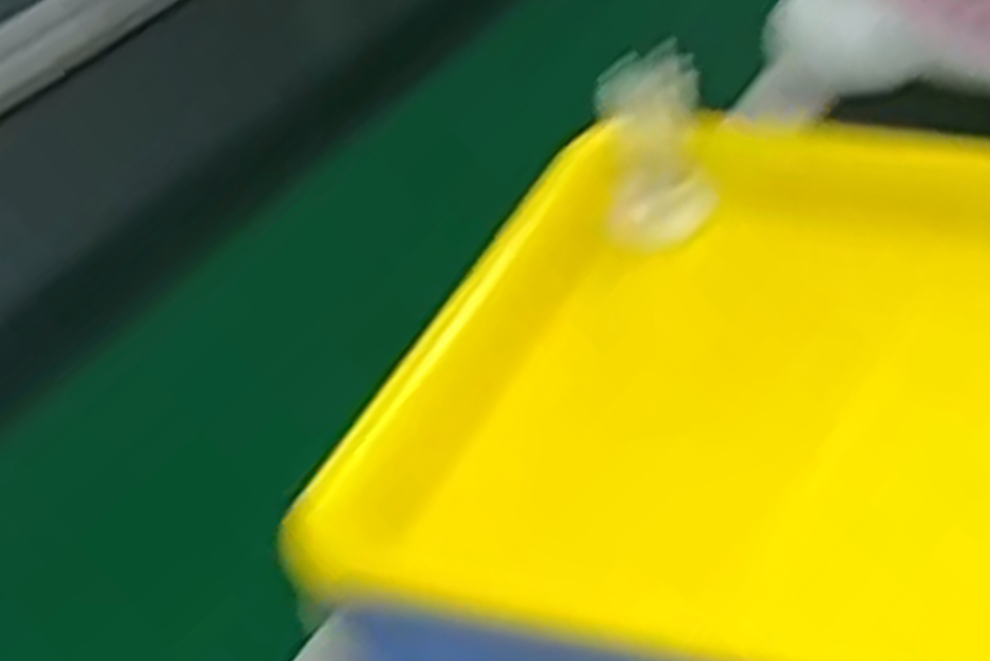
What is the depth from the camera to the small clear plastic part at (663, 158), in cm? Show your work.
Edge pixels: (634, 51), (666, 250)
Real size across the line of sight ≈ 7.3 cm
Size in the image = sqrt((666 - 634)^2 + (250 - 51)^2) = 202 px
Focal length ≈ 1480 px
Distance from the camera = focal length * real size / size in the image = 1480 * 7.3 / 202 = 53.5 cm
